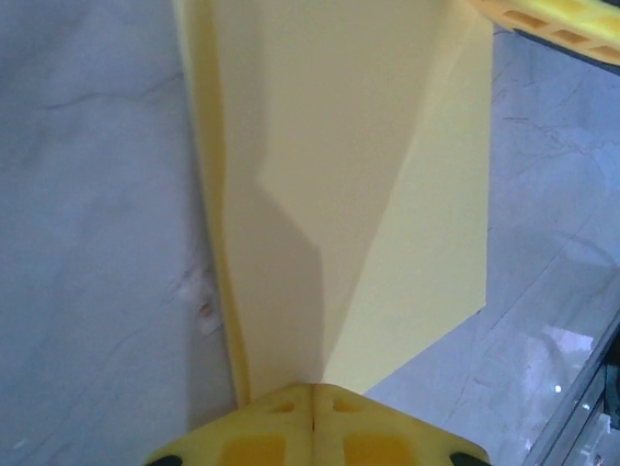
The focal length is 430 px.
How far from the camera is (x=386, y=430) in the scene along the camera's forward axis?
7.0 centimetres

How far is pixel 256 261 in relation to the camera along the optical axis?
0.079m

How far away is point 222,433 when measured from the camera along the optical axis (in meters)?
0.069

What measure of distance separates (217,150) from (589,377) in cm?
27.8

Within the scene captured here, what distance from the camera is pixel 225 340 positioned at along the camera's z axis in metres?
0.077

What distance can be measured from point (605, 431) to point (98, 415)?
35.4 centimetres

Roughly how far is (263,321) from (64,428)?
36 mm

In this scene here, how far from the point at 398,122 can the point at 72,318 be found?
0.077 meters

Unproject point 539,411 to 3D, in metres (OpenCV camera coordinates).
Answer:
(0.109, 0.085, 0.201)

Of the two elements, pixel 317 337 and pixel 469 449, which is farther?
pixel 317 337

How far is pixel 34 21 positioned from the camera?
0.052 meters

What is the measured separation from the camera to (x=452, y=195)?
12.0 cm

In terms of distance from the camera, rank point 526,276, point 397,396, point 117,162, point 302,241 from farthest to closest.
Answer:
point 526,276 → point 397,396 → point 302,241 → point 117,162

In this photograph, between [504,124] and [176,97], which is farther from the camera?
[504,124]

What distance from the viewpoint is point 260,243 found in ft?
0.259

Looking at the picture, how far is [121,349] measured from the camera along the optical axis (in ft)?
0.213

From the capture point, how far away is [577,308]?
214 mm

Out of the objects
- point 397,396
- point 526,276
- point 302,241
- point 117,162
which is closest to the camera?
point 117,162

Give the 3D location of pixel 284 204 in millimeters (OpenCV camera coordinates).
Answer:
(-5, -5, 81)

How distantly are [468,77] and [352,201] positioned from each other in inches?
2.08

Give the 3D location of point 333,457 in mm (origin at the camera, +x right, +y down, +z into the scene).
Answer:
(3, 33, 62)

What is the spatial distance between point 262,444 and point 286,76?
0.209ft
